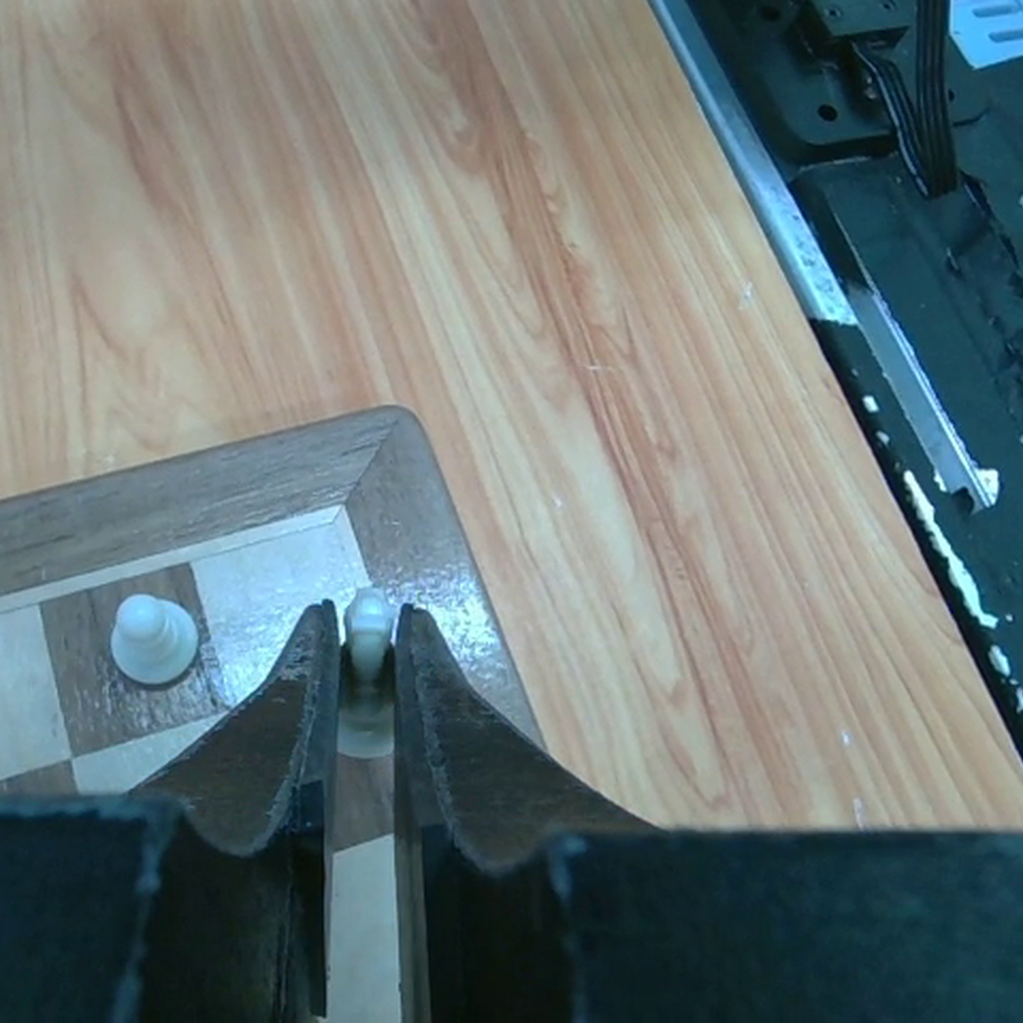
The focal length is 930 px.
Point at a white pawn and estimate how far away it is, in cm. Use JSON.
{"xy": [154, 627], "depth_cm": 17.1}
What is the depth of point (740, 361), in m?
0.243
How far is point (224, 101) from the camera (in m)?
0.259
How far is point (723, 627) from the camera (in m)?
0.215
